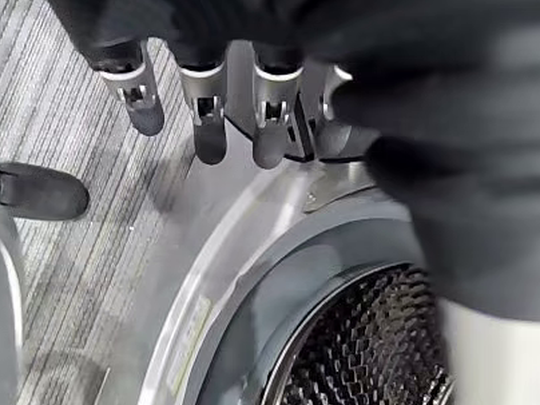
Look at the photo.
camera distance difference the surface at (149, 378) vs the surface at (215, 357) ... 7.2 cm
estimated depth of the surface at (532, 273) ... 6.6 cm
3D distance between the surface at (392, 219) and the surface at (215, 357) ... 21.0 cm
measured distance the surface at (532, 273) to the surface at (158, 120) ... 14.4 cm
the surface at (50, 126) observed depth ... 52.2 cm
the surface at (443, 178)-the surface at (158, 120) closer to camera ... The surface at (443, 178)
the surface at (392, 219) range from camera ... 23.6 cm
